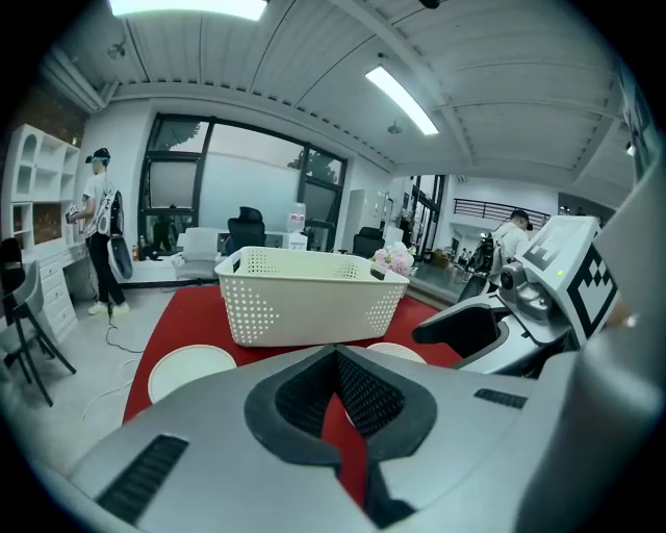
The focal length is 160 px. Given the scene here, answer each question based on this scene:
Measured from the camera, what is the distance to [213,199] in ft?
6.417

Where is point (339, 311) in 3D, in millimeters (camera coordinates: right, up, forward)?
(12, -73, 265)

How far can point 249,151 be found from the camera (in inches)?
79.33

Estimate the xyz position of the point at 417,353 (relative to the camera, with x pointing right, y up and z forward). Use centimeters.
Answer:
(18.4, -18.3, 29.4)

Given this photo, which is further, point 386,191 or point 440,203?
point 440,203

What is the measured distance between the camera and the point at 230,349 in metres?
0.231

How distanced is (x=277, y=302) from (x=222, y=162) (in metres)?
2.840

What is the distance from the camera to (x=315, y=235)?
3256 millimetres

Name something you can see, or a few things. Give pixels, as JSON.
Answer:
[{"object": "person", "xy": [101, 229]}]

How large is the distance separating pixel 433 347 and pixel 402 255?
0.996 ft

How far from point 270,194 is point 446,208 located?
727.8 cm

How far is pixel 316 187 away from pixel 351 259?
9.360 feet

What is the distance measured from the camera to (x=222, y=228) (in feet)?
7.080

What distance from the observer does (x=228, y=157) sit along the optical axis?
1874 millimetres

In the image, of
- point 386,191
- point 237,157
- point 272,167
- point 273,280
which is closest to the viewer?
point 273,280

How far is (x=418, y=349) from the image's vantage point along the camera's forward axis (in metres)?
0.307

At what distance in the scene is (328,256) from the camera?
0.485m

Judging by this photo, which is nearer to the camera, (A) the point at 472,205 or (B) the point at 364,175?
(B) the point at 364,175
